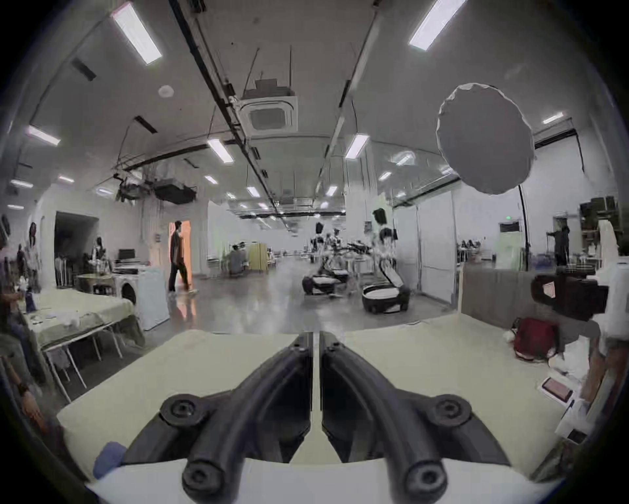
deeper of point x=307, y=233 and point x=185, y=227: point x=307, y=233
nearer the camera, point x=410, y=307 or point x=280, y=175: point x=410, y=307
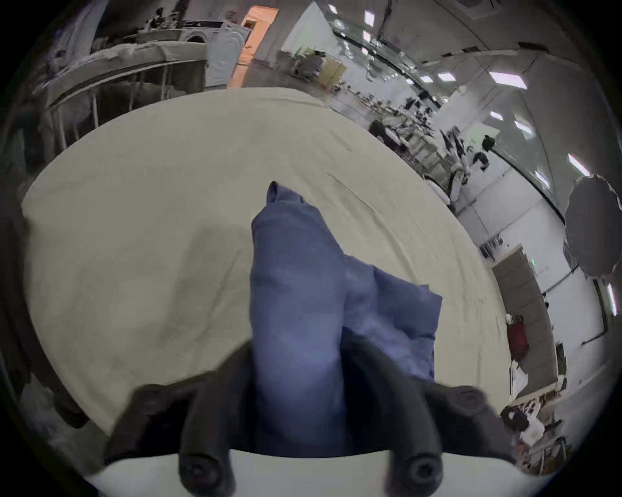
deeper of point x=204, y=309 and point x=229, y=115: point x=229, y=115
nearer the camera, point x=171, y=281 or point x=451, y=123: point x=171, y=281
